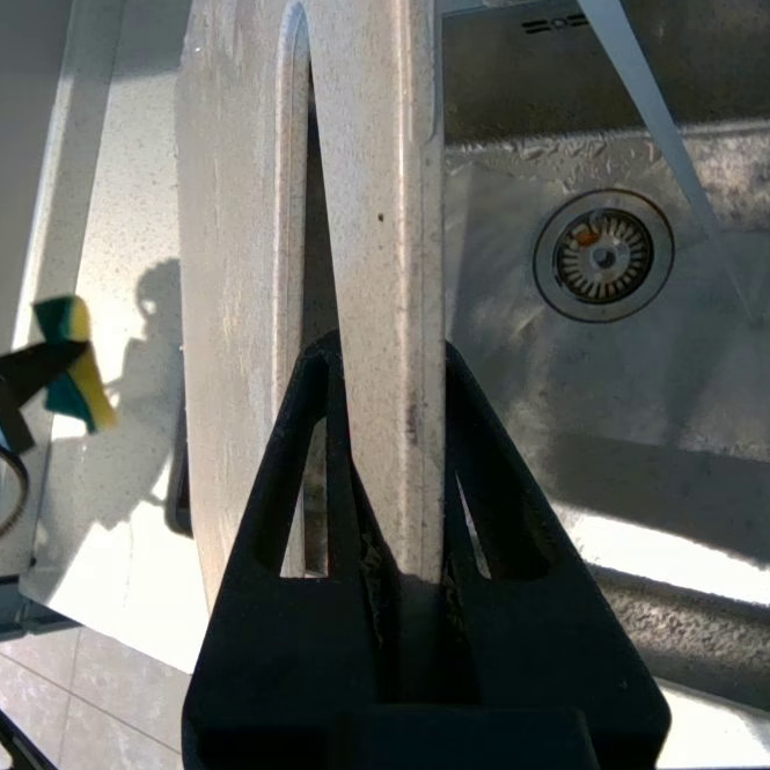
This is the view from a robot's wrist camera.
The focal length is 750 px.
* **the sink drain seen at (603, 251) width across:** 11.2 cm.
